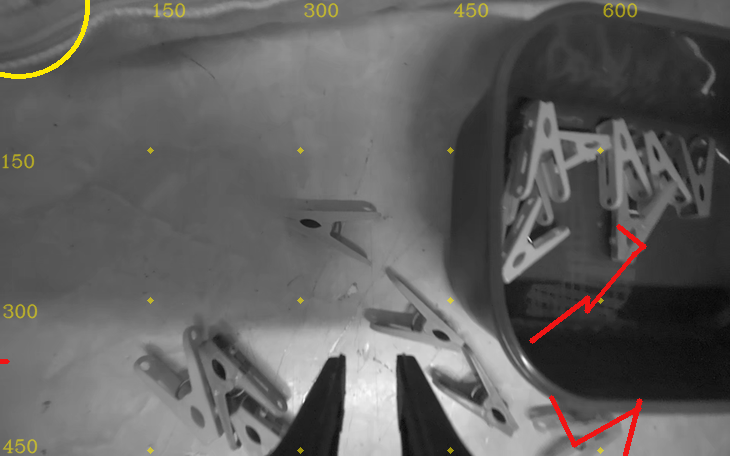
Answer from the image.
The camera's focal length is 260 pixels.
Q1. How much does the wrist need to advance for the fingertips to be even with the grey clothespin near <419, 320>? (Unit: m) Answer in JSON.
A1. {"estimate_m": 0.051}

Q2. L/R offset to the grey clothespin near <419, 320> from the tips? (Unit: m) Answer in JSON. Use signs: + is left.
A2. {"left_m": -0.031}

